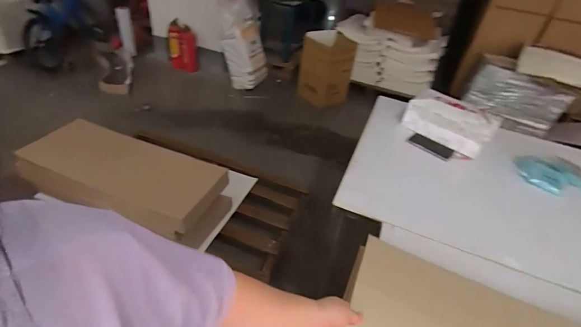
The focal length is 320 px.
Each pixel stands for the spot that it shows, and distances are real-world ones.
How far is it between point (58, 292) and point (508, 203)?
1.285 m

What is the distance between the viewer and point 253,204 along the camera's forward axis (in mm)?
1806

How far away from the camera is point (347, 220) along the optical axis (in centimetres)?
165.3

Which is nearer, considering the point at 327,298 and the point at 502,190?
the point at 327,298

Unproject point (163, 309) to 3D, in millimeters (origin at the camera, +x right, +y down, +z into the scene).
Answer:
(-120, 139, 307)

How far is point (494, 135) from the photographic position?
1190 mm

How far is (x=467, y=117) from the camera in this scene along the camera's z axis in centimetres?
120.0

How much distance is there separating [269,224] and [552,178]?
119.3 centimetres

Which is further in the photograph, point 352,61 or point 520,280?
point 352,61

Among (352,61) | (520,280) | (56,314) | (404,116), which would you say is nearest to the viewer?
(56,314)

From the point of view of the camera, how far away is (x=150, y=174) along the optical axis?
1496 mm

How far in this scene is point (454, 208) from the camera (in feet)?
3.916

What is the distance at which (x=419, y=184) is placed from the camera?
1.237 m

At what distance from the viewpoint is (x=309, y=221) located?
1.720 m

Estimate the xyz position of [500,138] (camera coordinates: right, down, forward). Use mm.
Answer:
(776, -92, 1194)

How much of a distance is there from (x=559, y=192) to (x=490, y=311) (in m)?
0.681

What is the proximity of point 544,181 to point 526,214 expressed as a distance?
0.128 metres

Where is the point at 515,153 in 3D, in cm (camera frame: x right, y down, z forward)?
(82.2, -3.8, 118.0)

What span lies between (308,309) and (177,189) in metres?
1.124

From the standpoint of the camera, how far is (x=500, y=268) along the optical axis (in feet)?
2.691

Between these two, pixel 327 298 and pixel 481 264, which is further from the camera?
pixel 481 264

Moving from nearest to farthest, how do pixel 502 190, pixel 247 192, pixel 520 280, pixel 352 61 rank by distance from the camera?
1. pixel 520 280
2. pixel 502 190
3. pixel 247 192
4. pixel 352 61

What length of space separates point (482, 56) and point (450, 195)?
180.1cm
